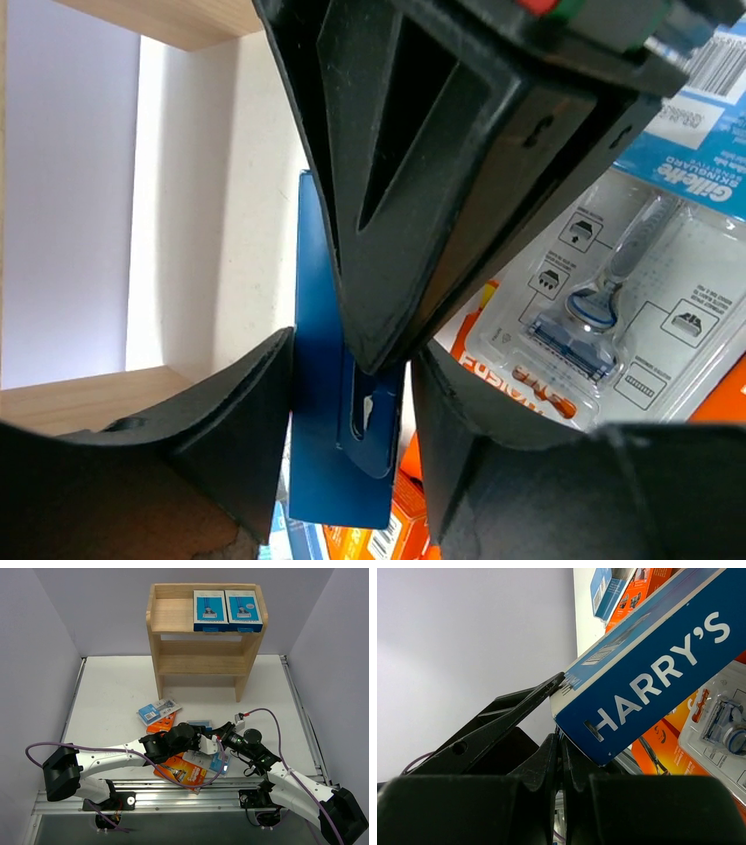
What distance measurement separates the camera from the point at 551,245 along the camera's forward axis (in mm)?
238

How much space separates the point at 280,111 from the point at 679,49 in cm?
36.4

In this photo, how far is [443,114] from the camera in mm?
74

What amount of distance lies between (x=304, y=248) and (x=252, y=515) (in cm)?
6.7

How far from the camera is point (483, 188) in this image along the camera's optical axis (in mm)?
69

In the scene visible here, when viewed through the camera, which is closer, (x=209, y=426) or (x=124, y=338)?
(x=209, y=426)

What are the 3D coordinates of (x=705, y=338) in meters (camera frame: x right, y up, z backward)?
(0.144, -0.022, -0.194)

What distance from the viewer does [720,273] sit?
0.19 meters

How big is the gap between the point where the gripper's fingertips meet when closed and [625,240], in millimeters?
138

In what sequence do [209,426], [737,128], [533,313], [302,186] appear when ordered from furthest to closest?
[533,313] > [737,128] > [302,186] > [209,426]

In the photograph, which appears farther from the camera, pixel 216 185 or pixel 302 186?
pixel 216 185

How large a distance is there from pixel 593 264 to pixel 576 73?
18.4cm

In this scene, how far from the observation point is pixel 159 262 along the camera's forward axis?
567mm

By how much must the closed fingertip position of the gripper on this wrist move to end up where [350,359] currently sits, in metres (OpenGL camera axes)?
(-0.001, -0.004, 0.017)

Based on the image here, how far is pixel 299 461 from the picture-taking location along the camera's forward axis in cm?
14.3

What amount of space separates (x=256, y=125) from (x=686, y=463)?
17.85 inches

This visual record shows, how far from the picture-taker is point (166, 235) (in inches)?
21.83

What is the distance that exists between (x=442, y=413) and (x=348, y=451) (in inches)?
2.29

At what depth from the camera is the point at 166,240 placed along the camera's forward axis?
555 mm

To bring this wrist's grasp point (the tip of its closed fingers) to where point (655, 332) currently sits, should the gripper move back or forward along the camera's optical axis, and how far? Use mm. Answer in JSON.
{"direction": "forward", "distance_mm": 56}

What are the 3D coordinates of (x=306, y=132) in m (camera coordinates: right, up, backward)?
(-0.014, 0.034, -0.101)

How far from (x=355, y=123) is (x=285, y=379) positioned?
0.07 m

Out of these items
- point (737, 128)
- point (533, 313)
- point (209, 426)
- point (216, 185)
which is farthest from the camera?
point (216, 185)

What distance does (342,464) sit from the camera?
142mm

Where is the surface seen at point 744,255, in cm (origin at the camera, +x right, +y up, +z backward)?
(15.5, 1.3, -18.8)

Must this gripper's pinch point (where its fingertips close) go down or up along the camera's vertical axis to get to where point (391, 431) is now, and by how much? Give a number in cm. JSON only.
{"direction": "down", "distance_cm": 2.5}

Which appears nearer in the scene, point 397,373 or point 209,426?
point 209,426
